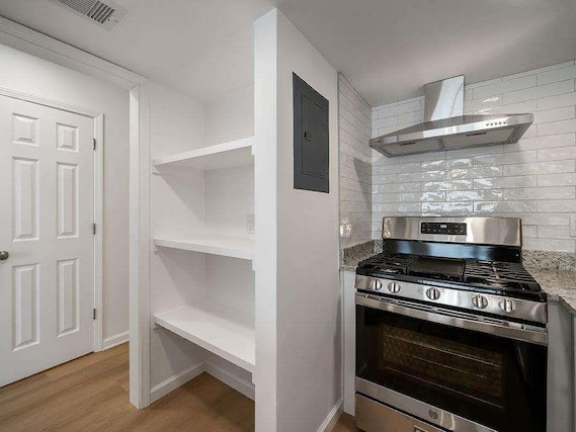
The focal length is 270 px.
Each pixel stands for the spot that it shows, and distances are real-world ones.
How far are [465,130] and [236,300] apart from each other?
69.8 inches

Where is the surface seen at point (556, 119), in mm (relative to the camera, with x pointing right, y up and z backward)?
(1595, 574, -1665)

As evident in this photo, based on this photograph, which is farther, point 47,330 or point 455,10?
point 47,330

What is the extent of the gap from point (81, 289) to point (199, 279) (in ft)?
3.71

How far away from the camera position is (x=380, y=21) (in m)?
1.25

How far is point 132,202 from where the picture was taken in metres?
1.74

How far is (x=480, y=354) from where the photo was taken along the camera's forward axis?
1247 mm

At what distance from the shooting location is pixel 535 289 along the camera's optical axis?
117cm

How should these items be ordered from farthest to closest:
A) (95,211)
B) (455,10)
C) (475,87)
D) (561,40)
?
1. (95,211)
2. (475,87)
3. (561,40)
4. (455,10)

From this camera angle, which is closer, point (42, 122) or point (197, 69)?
point (197, 69)

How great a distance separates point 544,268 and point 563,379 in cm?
72

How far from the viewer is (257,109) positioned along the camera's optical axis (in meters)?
1.22

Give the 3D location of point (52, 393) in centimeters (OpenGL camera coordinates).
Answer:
(-166, -124, -180)

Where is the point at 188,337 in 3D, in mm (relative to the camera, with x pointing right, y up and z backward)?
(-590, -719, -1552)

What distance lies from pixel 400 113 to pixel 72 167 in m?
2.76

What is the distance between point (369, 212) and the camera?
2.22 m

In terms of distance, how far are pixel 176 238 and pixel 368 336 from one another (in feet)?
4.40

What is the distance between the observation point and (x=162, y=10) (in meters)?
1.15

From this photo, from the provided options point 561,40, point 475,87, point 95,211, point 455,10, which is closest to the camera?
point 455,10

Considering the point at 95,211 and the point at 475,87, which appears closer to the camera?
the point at 475,87

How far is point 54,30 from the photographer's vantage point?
1.24 meters

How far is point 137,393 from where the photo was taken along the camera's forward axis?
169 centimetres

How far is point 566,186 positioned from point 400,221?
0.91 meters
